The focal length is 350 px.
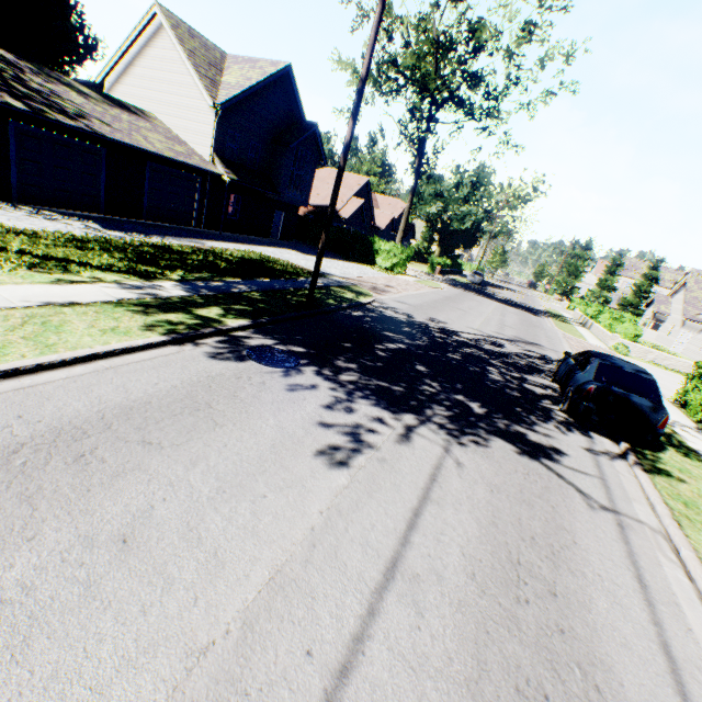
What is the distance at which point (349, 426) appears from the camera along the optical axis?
577 centimetres

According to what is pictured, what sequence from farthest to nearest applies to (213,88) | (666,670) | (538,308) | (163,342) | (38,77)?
(538,308), (213,88), (38,77), (163,342), (666,670)

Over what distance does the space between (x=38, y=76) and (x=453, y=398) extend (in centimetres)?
2258

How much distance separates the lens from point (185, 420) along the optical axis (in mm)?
4762

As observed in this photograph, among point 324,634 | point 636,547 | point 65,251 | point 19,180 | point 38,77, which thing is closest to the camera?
point 324,634

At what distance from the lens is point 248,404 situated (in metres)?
5.54

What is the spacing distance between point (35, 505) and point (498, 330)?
18.5m

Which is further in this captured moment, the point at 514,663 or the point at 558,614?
the point at 558,614

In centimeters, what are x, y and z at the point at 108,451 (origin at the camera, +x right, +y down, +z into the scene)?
(-271, 112, 391)

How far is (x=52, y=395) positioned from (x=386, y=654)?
15.8ft

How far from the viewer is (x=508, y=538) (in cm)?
440

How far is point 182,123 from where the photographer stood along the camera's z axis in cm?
2142

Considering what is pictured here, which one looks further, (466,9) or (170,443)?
(466,9)

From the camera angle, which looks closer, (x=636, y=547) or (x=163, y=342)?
(x=636, y=547)

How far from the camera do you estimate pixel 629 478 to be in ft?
22.5

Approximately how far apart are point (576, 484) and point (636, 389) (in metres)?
3.86

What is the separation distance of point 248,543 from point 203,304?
698cm

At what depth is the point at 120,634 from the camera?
245cm

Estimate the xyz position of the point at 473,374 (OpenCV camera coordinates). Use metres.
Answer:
(3.54, 0.68, 10.17)

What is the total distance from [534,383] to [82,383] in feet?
37.5

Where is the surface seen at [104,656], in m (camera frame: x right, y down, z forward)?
(-1.63, 2.02, 2.32)

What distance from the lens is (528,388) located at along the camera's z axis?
1039 centimetres

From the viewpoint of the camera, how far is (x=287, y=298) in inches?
467
